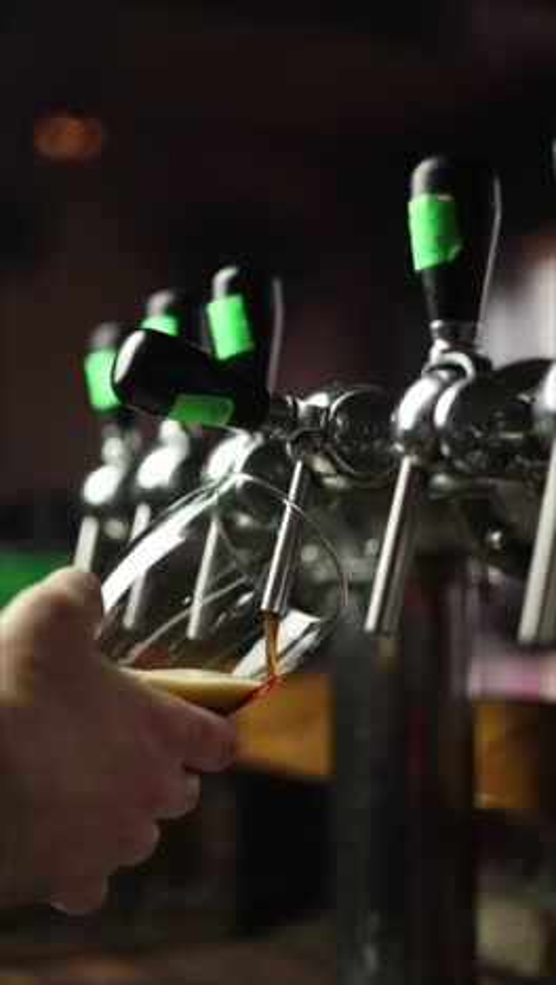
the beer glass seen at (220, 596) z distance from camera: 1112mm
depth of the beer tap seen at (451, 356): 1151mm
the tap lever seen at (453, 240) depth value: 1153mm
the spot at pixel (386, 668) distance from lens: 1402mm
shallower of the spot at pixel (447, 720) and the spot at pixel (215, 615): the spot at pixel (215, 615)
real distance the tap lever seen at (453, 240) to the beer glass seen at (220, 596): 209mm
distance from camera to the spot at pixel (462, 403): 1113mm
